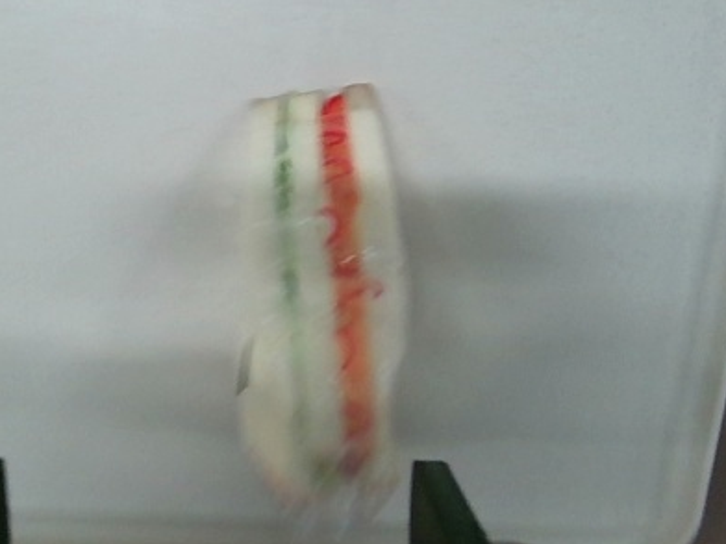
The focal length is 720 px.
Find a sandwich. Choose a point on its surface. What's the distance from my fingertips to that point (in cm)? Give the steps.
Where the fingertips would meet: at (214, 472), depth ≈ 16.3 cm
Sandwich: at (319, 289), depth ≈ 25.9 cm
Ahead = object depth − fingertip depth = 25.9 − 16.3 = 9.6 cm
Right of the fingertips ≈ 3.1 cm
Down from the fingertips ≈ -3.6 cm
Distance = √(ahead² + right² + down²) = √(9.6² + 3.1² + (-3.6)²) = 10.7 cm
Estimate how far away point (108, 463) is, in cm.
31.9
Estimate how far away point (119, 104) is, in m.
0.28
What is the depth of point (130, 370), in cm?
30.8
